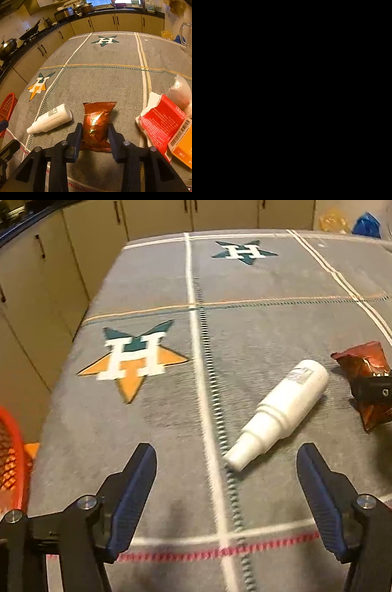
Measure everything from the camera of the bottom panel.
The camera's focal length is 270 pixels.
How wide does the hand have to open to take the white bottle at pixel [280, 413]? -> roughly 2.9 centimeters
Which is closer to the camera if you compare the table at pixel [273, 296] and the white bottle at pixel [280, 413]? -> the white bottle
